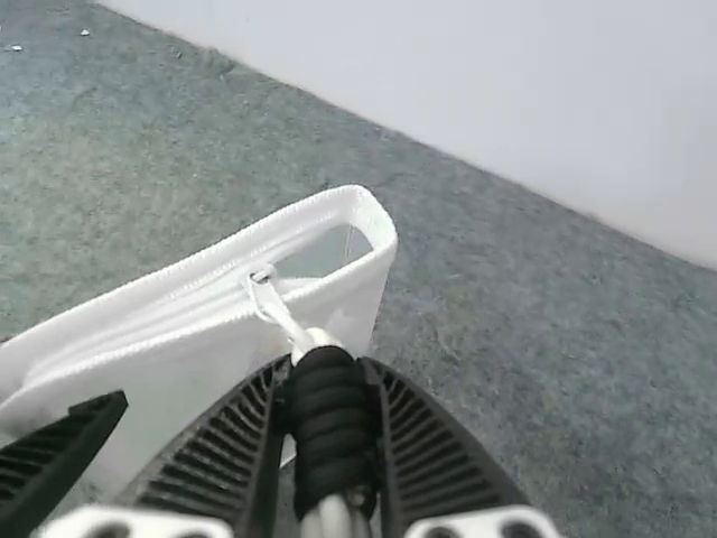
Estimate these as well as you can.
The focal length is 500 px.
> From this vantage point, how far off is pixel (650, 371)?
14.4 in
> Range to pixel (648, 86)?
14.3 in
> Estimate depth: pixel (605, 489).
12.6 in
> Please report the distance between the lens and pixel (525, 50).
15.1 in
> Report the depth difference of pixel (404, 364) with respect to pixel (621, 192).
-3.0 in
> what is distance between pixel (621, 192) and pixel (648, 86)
3.8 in
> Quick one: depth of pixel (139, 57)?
20.9 in
